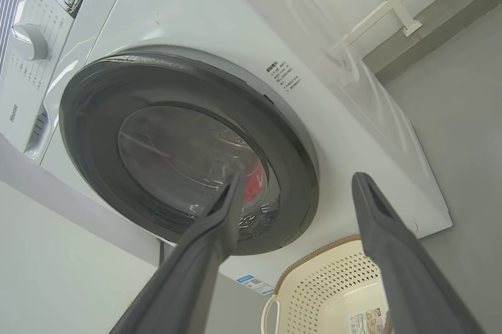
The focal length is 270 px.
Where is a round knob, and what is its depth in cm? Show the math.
Pixel: (29, 41)
Endpoints: (25, 24), (35, 59)
Size in the image = sqrt((35 - 25)^2 + (59 - 24)^2) = 36 px
Actual size ≈ 5.3 cm
Distance = focal length * actual size / size in the image = 270 * 5.3 / 36 = 39.8 cm
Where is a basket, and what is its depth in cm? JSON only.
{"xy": [323, 278], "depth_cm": 65.7}
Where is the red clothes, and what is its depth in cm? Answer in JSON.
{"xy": [253, 187], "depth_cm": 59.0}
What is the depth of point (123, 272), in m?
1.757
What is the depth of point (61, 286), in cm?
155.5
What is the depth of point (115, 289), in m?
1.757
